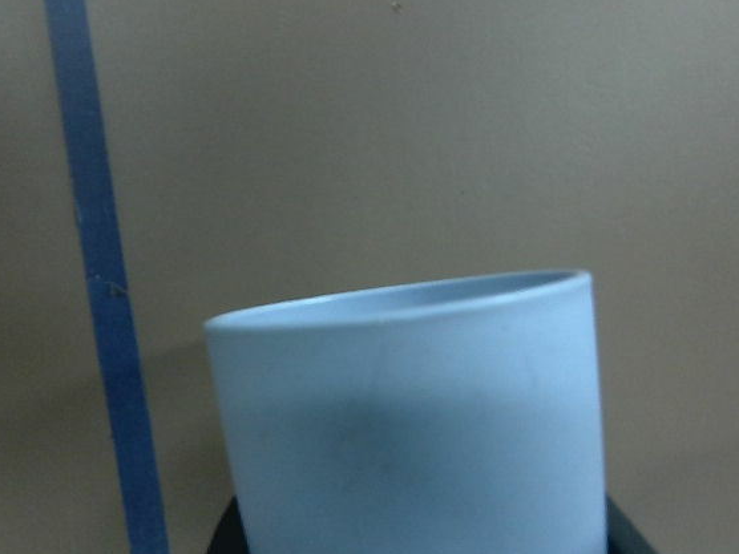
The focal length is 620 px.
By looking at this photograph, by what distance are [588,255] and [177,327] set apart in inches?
5.18

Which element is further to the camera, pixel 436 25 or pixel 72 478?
pixel 436 25

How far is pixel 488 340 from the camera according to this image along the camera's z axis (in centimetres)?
9.8

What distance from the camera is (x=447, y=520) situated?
9.6 centimetres

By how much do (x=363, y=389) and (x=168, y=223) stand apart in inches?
3.72

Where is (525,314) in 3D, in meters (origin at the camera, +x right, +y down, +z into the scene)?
(0.037, 0.009, 0.144)

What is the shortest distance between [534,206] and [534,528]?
11.7 centimetres

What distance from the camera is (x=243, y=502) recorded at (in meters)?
0.12

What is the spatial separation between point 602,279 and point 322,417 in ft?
0.46

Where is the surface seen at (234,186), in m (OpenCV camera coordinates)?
(-0.037, -0.025, 0.170)

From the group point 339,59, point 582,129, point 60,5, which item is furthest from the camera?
point 582,129

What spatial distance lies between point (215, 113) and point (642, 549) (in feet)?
0.47

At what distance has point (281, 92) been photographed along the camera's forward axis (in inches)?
6.83

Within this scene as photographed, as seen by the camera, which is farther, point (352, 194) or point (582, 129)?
point (582, 129)

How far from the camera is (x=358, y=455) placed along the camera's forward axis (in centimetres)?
9.5

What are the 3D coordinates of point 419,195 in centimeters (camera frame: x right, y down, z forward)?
(1.5, -2.4, 18.6)

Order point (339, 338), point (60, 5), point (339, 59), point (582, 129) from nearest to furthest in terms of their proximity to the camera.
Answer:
point (339, 338), point (60, 5), point (339, 59), point (582, 129)

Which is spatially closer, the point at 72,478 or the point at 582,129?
the point at 72,478

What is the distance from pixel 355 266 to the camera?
7.10 inches

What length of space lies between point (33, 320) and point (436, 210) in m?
0.11

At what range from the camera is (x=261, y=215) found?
0.565ft

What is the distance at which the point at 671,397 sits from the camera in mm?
216

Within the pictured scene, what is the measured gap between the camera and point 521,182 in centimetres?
19.7
